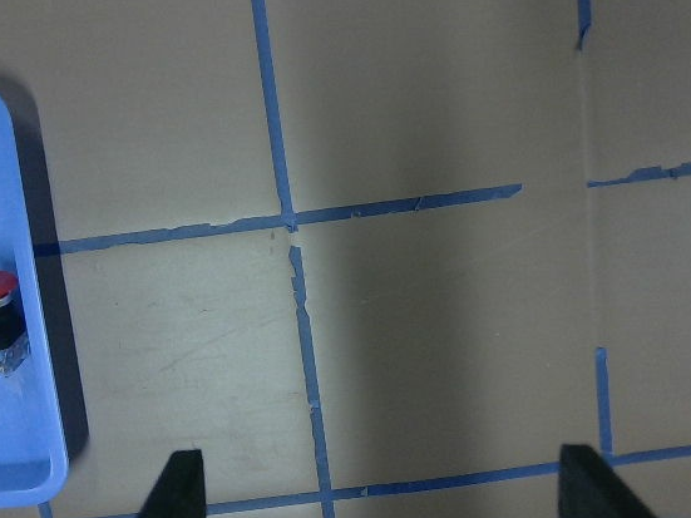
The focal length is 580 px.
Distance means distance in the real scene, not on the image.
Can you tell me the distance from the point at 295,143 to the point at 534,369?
26.8 centimetres

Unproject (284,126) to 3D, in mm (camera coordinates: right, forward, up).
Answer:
(-47, 442, 102)

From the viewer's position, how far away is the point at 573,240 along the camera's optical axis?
18.33 inches

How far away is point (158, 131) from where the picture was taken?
440mm

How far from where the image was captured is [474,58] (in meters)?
0.438

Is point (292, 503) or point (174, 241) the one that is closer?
point (174, 241)

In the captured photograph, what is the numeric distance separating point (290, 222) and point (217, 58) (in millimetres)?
135

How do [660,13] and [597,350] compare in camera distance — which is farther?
[597,350]

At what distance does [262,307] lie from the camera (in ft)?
1.532

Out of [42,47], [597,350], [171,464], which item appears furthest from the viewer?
[597,350]

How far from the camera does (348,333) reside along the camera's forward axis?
0.473 metres

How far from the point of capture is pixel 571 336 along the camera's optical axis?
0.480 m

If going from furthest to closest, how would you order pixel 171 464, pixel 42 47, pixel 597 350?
pixel 597 350, pixel 42 47, pixel 171 464

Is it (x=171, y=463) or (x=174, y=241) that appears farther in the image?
(x=174, y=241)

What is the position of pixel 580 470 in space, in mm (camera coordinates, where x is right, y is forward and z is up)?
(54, 135, -49)

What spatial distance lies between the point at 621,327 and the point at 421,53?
27.4 cm

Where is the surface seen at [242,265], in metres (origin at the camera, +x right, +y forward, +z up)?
(-0.082, 0.460, -0.005)

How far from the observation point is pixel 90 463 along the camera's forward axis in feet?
1.596

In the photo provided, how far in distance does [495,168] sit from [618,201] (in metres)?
0.102

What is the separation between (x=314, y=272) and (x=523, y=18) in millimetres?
251

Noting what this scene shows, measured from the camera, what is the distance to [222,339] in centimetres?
47.1

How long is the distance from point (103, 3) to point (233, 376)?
30.5 centimetres

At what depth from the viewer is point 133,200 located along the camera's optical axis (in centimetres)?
44.9
